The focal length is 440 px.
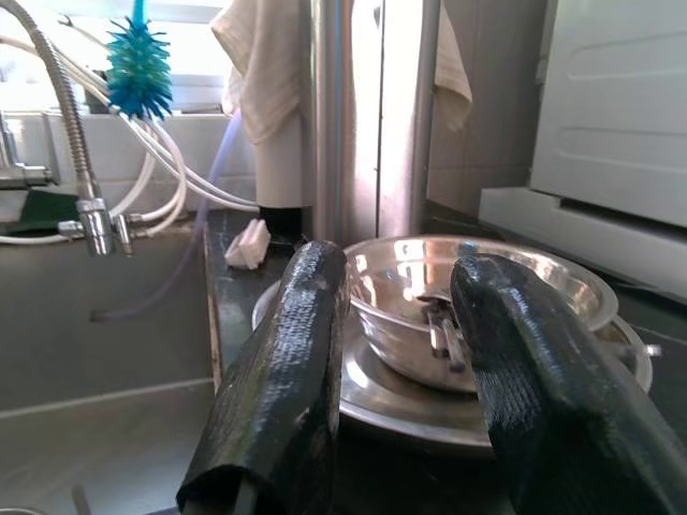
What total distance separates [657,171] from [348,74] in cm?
30.8

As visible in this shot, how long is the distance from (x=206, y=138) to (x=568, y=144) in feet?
1.45

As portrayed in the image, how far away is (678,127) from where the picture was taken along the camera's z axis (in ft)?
1.27

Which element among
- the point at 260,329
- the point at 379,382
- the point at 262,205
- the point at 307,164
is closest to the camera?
the point at 260,329

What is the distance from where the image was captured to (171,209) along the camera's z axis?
439 millimetres

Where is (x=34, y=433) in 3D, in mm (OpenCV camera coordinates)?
(-367, 223, 505)

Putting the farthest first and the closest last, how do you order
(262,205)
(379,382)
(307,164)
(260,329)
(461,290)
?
(262,205) > (307,164) > (379,382) > (461,290) > (260,329)

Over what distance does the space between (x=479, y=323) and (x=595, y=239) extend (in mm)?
463

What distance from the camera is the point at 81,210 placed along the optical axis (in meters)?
0.39

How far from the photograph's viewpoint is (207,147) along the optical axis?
552 millimetres

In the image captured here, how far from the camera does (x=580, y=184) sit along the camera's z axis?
48.9 cm

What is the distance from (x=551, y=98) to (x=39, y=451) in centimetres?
72.7

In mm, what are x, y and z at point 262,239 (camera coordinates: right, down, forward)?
(-79, -7, 418)

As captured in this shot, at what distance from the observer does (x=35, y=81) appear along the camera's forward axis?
1.723ft

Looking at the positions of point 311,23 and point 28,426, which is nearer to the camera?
point 311,23

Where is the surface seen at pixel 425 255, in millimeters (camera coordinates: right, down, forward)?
(56, 6, 295)

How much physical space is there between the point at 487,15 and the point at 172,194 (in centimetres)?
53.0

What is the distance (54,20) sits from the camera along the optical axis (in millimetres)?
462

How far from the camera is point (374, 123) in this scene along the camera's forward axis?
0.37 meters

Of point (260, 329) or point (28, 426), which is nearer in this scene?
point (260, 329)

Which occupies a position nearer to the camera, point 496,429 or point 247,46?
point 496,429

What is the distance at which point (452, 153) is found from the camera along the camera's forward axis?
27.32 inches

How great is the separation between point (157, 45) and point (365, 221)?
256 millimetres
